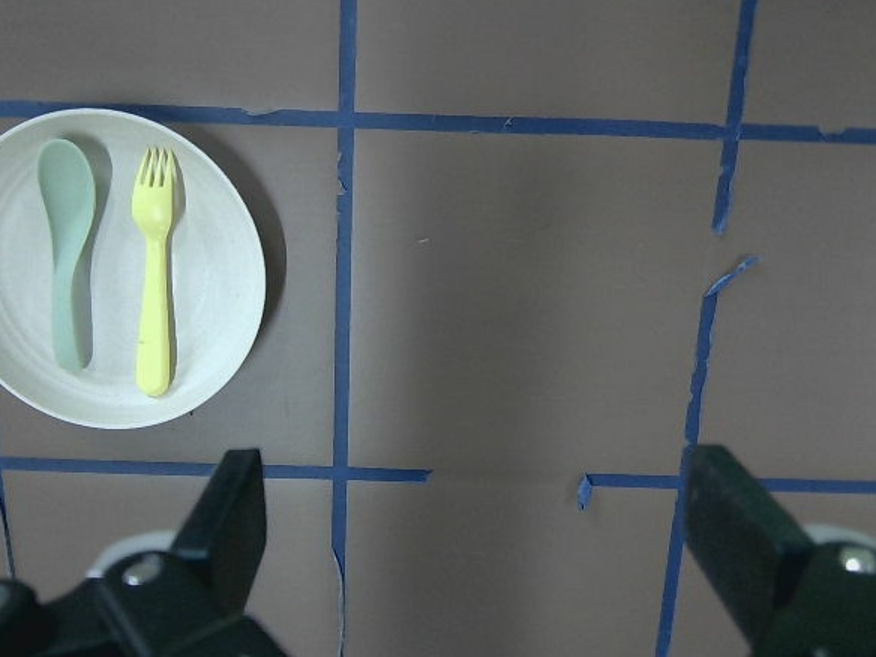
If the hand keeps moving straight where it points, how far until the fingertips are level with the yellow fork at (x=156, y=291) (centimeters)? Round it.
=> About 28 cm
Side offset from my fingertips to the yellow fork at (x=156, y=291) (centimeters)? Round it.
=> 18 cm to the left
